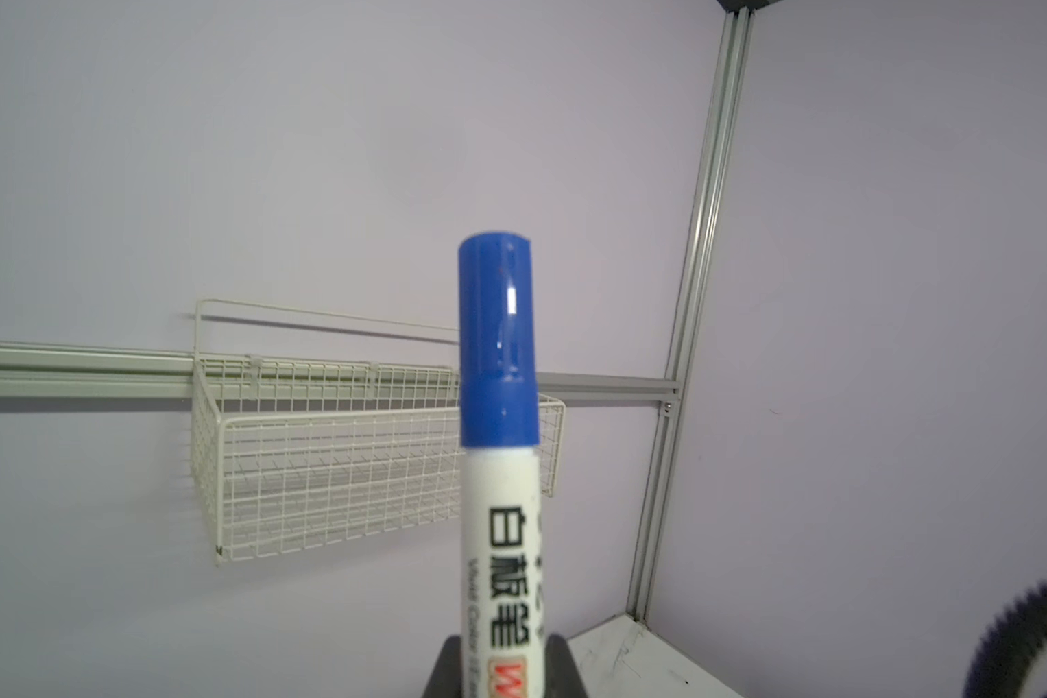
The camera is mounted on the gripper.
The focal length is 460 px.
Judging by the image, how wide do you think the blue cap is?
0.5 inches
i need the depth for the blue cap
2.9 inches
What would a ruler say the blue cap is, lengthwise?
1.3 inches
